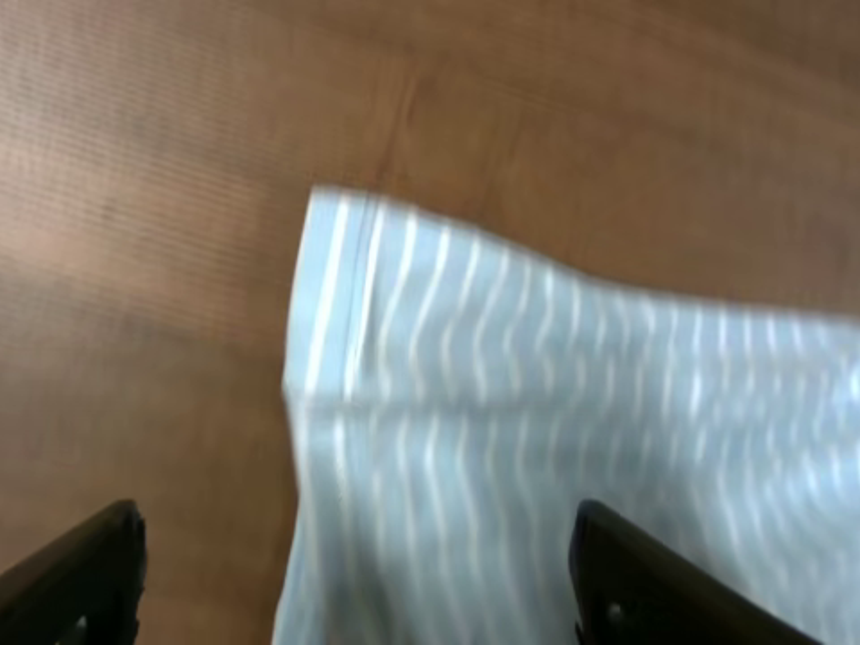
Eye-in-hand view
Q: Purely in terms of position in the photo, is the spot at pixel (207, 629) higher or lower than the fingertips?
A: The spot at pixel (207, 629) is lower in the photo.
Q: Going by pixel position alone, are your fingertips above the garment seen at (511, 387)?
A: No.
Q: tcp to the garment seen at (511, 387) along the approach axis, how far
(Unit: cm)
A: Around 9.5 cm to go.
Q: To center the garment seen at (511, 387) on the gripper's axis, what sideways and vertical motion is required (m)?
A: Shift 0.050 m right and 0.033 m down.
